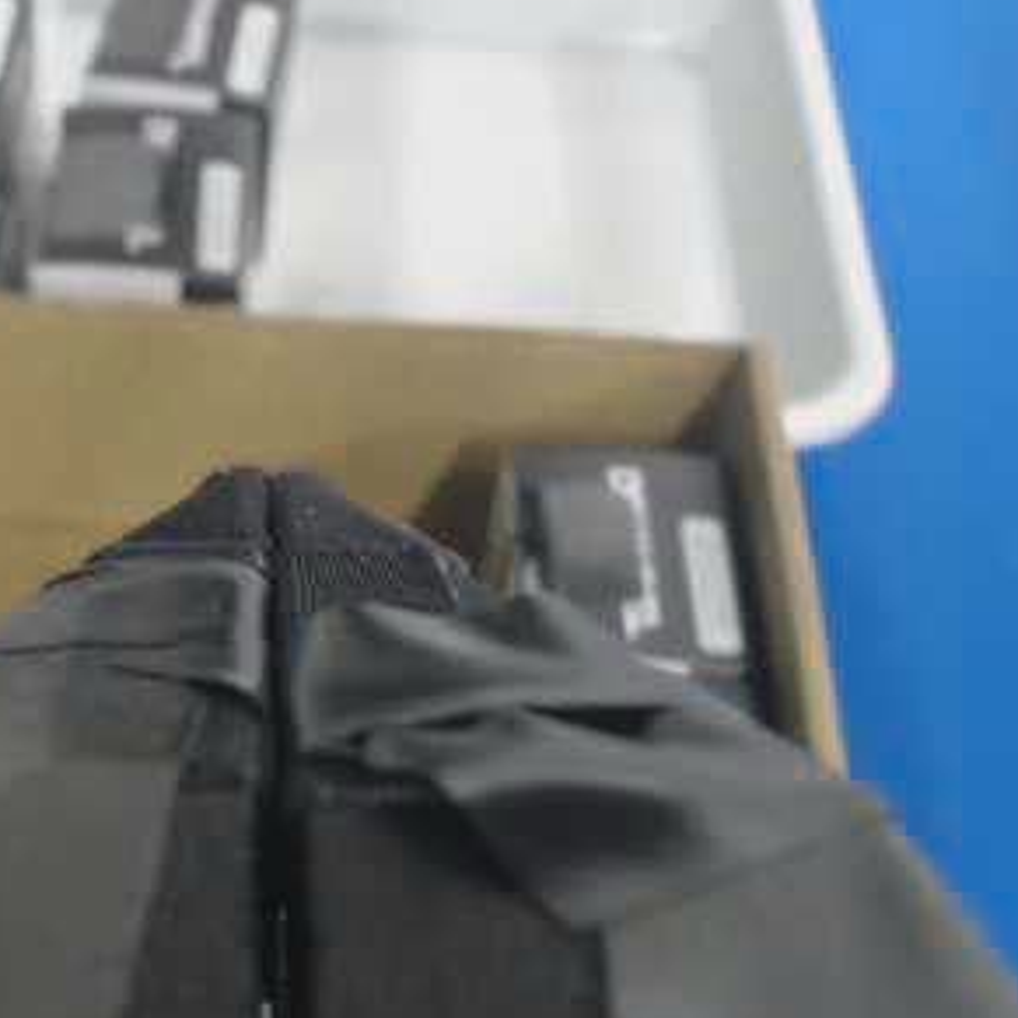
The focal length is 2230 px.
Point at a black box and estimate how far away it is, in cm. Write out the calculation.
Location: (194, 40)
Endpoints: (107, 14), (284, 59)
Span in the image = sqrt((284 - 107)^2 + (59 - 14)^2) = 183 px
Physical span ≈ 4.8 cm
Depth = focal length * physical span / span in the image = 2230 * 4.8 / 183 = 58.5 cm
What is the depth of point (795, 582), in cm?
44.4
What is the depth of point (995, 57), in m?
0.679
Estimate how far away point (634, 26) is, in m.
0.672
